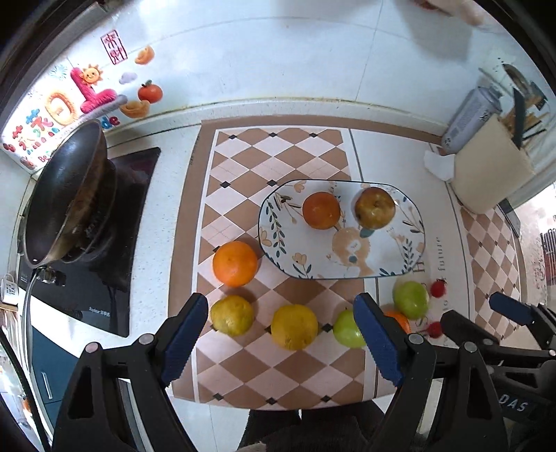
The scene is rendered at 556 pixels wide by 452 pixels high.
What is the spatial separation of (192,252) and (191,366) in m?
0.19

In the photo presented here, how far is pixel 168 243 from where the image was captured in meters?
0.34

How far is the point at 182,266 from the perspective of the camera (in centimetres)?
32.2

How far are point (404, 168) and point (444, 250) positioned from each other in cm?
19.0

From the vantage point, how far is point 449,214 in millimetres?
346

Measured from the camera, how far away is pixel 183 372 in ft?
0.87

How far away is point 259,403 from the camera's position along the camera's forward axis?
25.2cm

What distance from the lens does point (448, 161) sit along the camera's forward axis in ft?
1.17

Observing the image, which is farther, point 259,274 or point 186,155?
point 186,155

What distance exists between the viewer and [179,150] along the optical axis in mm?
400

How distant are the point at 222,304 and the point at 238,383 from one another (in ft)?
0.45

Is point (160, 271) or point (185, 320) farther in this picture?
point (160, 271)

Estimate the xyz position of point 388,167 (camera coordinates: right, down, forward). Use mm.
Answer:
(222, -140, 379)

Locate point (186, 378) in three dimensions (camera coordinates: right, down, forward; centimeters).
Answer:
(-15.0, 23.0, 26.3)

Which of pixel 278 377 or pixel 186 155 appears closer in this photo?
pixel 278 377

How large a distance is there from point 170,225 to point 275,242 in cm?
19.2

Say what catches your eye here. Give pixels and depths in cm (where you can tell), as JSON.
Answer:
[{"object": "brownish apple", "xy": [374, 207], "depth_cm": 28.2}, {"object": "induction hob", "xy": [104, 243], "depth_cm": 32.2}, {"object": "black pan", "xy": [66, 194]}, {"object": "patterned plate", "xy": [399, 253], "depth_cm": 31.4}]

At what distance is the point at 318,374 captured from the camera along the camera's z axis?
0.877ft
